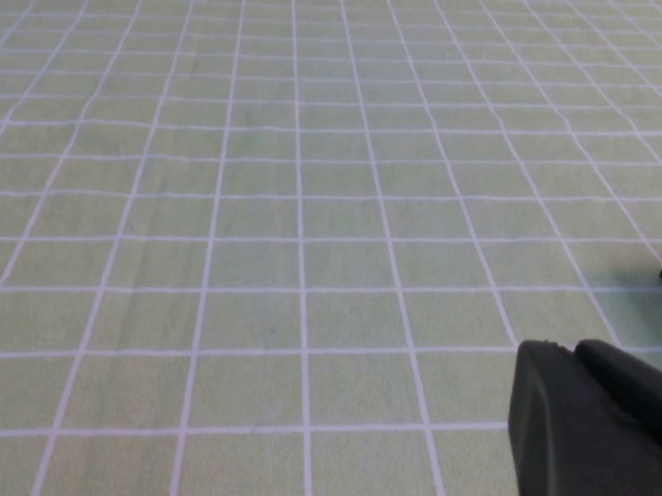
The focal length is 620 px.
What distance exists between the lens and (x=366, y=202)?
0.37 metres

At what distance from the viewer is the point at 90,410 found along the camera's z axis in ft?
0.83

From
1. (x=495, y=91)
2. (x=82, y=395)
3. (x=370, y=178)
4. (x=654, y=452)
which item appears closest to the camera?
(x=654, y=452)

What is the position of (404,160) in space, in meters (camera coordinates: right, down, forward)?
(0.051, -0.065, 0.410)

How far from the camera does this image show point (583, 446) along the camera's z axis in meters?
0.07

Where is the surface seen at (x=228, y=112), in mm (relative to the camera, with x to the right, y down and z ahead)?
(-71, -106, 449)

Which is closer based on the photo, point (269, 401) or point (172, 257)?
point (269, 401)

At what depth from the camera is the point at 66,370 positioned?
26.9cm

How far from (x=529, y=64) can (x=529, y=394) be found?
0.50 metres

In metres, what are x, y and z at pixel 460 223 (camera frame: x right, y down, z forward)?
(0.077, -0.020, 0.359)

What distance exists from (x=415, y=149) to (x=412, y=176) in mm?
33

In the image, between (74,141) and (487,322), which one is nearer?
(487,322)

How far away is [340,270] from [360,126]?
0.507 feet

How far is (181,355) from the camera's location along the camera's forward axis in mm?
277

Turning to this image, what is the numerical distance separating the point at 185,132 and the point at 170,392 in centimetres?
21.7

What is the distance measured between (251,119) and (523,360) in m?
0.37

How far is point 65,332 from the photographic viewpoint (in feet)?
0.94

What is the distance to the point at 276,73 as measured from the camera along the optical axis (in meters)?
0.50

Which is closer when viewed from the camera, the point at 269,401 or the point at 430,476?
the point at 430,476

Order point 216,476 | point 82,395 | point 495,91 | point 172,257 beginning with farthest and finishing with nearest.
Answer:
1. point 495,91
2. point 172,257
3. point 82,395
4. point 216,476

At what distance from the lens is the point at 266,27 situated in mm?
573

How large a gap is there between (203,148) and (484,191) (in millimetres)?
183

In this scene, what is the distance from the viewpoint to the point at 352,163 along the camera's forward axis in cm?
40.4
